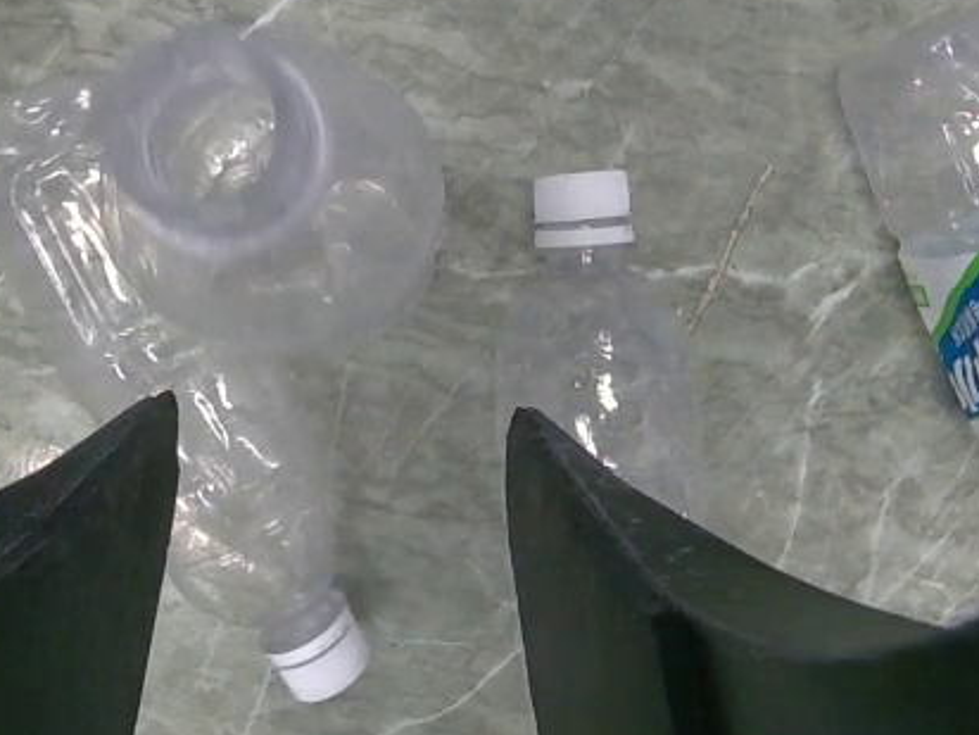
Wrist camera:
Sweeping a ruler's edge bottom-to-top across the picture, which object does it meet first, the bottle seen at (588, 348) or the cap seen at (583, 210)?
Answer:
the bottle
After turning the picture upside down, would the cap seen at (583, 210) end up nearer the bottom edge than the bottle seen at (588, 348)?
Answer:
yes
